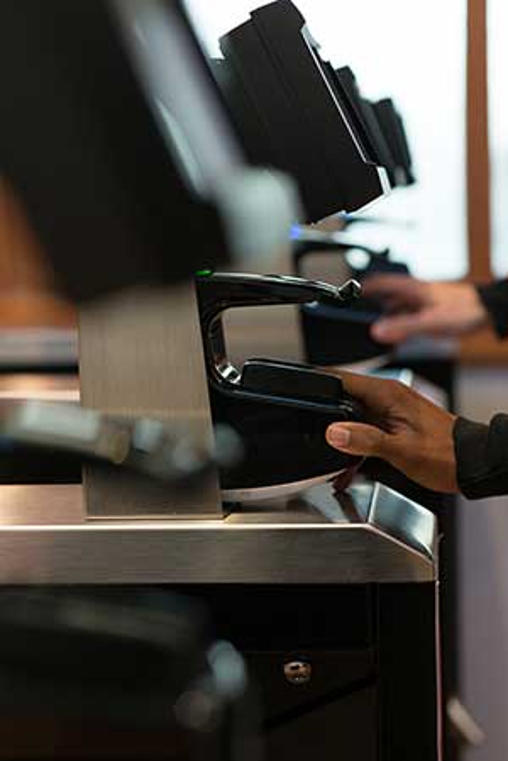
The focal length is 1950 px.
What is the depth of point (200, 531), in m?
1.640
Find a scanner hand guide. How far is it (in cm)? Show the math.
Position in the image: (273, 392)
Endpoints: (251, 275), (290, 492)
Size in pixels = sqrt((290 - 251)^2 + (492 - 275)^2) = 220 px
Physical size: about 19.0 cm
Distance from the camera = focal length * physical size / size in pixels = 1950 * 19.0 / 220 = 168.4 cm
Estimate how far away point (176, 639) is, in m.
1.063
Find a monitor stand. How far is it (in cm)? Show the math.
Position in the image: (149, 385)
Endpoints: (141, 288), (153, 517)
Size in pixels = sqrt((153 - 141)^2 + (517 - 288)^2) = 229 px
Physical size: about 19.5 cm
Distance from the camera = focal length * physical size / size in pixels = 1950 * 19.5 / 229 = 166.0 cm
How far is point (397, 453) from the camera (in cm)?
174.7
